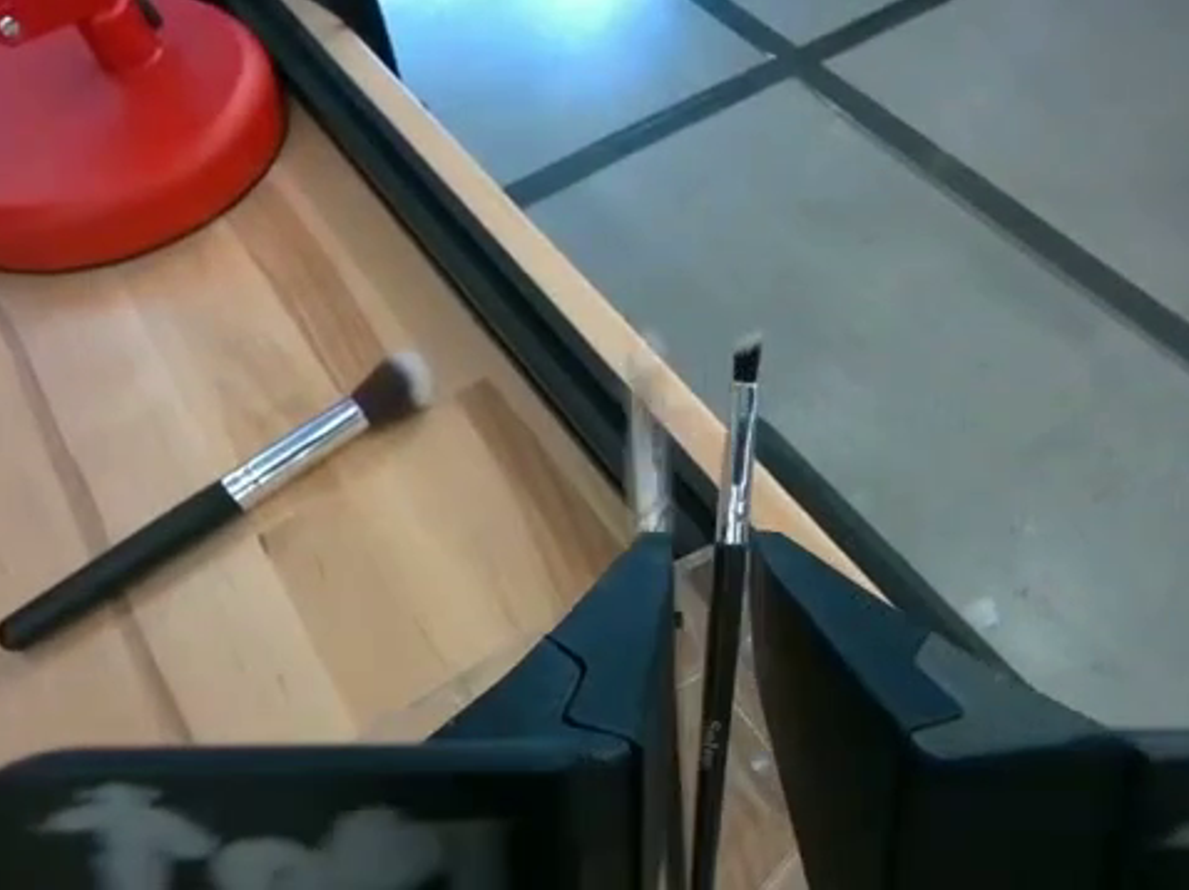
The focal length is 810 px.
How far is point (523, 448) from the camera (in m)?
0.259
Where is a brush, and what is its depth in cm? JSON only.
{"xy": [389, 396], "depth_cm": 25.6}
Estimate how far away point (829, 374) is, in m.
1.312
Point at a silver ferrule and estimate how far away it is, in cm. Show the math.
Pixel: (299, 451)
Edges: (232, 495), (360, 410)
Size in the image = √((360 − 232)² + (495 − 410)²) = 154 px
Actual size ≈ 4.5 cm
Distance = focal length × actual size ÷ size in the image = 810 × 4.5 ÷ 154 = 23.7 cm
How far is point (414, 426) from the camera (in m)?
0.264
